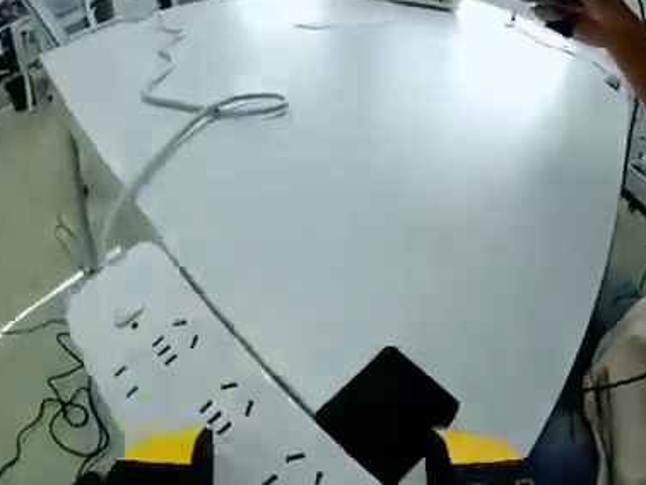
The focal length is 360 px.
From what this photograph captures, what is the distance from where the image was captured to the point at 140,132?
0.309m

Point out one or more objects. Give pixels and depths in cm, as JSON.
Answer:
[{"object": "black bracket", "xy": [387, 412], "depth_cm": 15.1}, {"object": "white power strip", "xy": [238, 446], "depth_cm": 12.5}]

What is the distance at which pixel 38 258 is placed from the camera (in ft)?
3.711

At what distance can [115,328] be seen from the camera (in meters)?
0.158

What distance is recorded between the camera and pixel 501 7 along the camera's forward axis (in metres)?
2.017

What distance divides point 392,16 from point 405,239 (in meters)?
0.829

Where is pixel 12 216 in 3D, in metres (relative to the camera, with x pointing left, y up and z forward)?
(1.547, 0.167, 1.299)

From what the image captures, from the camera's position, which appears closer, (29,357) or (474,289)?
(474,289)

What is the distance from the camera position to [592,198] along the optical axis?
0.291 m

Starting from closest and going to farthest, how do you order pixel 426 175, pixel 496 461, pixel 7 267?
pixel 496 461, pixel 426 175, pixel 7 267

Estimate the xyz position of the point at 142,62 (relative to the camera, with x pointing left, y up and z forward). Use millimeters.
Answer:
(284, 294, 472)

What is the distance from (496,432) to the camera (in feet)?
0.472

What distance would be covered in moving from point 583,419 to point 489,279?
260 millimetres

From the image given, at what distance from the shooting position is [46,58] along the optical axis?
1.948 ft

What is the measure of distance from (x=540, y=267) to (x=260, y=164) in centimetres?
22.2

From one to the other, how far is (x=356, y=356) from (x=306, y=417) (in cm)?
4.5

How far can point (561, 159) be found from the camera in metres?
0.337

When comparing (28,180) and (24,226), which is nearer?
(24,226)
